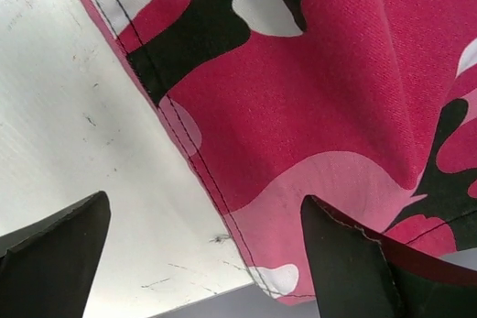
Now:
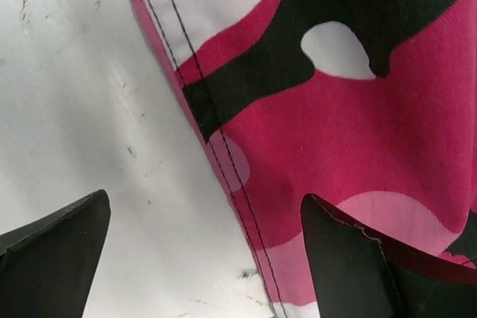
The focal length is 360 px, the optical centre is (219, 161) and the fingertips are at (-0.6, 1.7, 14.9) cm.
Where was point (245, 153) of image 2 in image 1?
[193, 117]
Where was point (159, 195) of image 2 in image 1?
[123, 162]
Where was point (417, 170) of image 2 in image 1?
[361, 126]
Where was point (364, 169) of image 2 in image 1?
[315, 129]
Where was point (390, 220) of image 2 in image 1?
[347, 180]
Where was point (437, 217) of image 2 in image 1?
[388, 174]
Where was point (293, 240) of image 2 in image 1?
[252, 203]
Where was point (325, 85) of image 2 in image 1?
[262, 46]
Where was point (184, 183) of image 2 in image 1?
[144, 150]
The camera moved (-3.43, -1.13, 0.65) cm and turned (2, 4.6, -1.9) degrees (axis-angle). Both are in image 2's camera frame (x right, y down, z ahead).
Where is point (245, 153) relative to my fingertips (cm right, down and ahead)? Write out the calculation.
In image 1: (193, 117)
Lens distortion: small
Without the rotation = (193, 117) rotated by (-2, -4.6, 1.9) degrees = (165, 128)
Shift in x = 165 − 245 = -80 px
Pixels from centre = 165 − 219 = -54 px
Depth = (focal length × move right − pixels from centre × move ahead) ÷ shift = (360 × (-3.43) − (-54) × 0.65) ÷ (-80) = (-1234.8 − (-35.1)) ÷ (-80) = -1199.7 ÷ (-80) = 15.0 cm
Right of the camera = (x − centre x) × depth ÷ focal length = (245 − 219) × 15.0 ÷ 360 = 1.1 cm
Down from the camera = (y − centre y) × depth ÷ focal length = (153 − 161) × 15.0 ÷ 360 = -0.3 cm
From the fingertips = (right, down, depth) − fingertips = (1.1, -0.3, 15.0) − (-0.6, 1.7, 14.9) = (1.7, -2.0, 0.1) cm
Would the fingertips close on that exact spot? no
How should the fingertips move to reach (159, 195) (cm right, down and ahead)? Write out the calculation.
In image 1: (123, 162)
Lens distortion: small
Without the rotation = (123, 162) rotated by (-2, -4.6, 1.9) degrees = (91, 171)
Shift in x = 91 − 159 = -68 px
Pixels from centre = 91 − 219 = -128 px
Depth = (focal length × move right − pixels from centre × move ahead) ÷ shift = (360 × (-3.43) − (-128) × 0.65) ÷ (-68) = (-1234.8 − (-83.2)) ÷ (-68) = -1151.6 ÷ (-68) = 16.9 cm
Right of the camera = (x − centre x) × depth ÷ focal length = (159 − 219) × 16.9 ÷ 360 = -2.8 cm
Down from the camera = (y − centre y) × depth ÷ focal length = (195 − 161) × 16.9 ÷ 360 = 1.6 cm
From the fingertips = (right, down, depth) − fingertips = (-2.8, 1.6, 16.9) − (-0.6, 1.7, 14.9) = (-2.2, -0.1, 2.0) cm
Would the fingertips close on that exact spot? maybe
